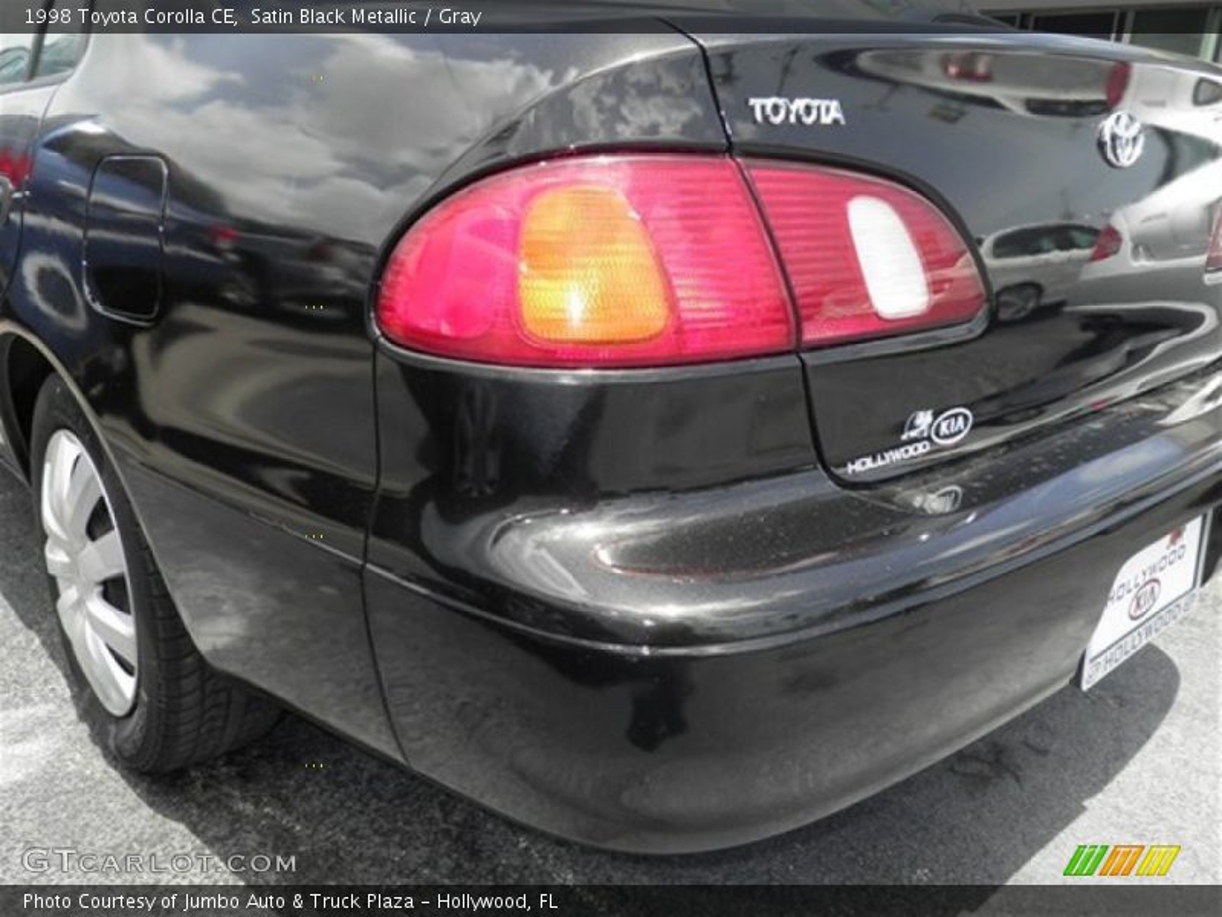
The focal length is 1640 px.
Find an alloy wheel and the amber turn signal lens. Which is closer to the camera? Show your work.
Alloy wheel: at (89, 570), depth ≈ 217.6 cm
Amber turn signal lens: at (588, 269), depth ≈ 155.0 cm
Depths: 155.0 < 217.6
Closer to the camera: amber turn signal lens
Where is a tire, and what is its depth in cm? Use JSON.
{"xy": [122, 609], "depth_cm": 217.5}
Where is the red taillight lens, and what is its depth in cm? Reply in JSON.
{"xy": [591, 269], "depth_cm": 155.1}
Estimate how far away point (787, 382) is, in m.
1.598
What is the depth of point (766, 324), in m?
1.585
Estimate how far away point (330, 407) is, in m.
1.656
